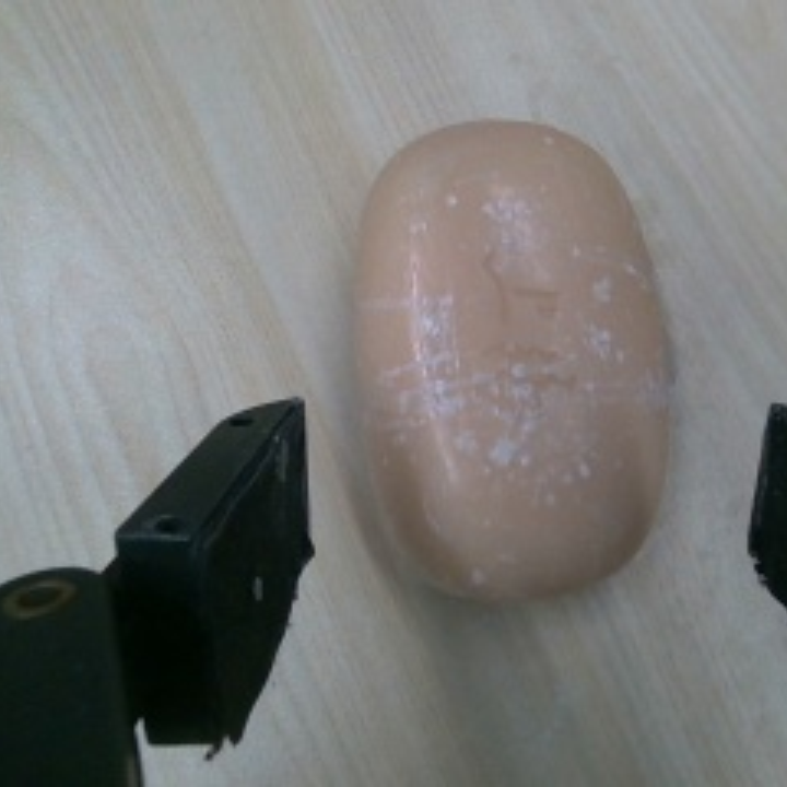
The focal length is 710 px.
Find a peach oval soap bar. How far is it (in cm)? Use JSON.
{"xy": [513, 368], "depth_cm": 12.4}
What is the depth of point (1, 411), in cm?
14.2
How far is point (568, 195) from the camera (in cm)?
13.1
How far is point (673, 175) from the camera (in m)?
0.159
